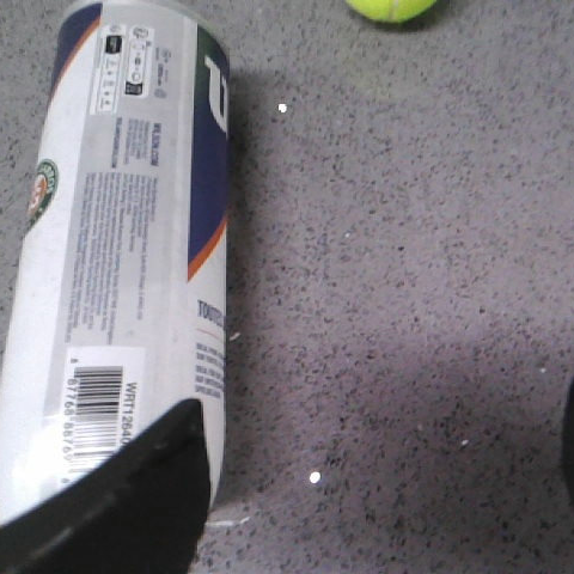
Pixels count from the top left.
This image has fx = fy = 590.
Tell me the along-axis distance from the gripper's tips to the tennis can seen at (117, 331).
7.5cm
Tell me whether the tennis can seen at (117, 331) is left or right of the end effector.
left
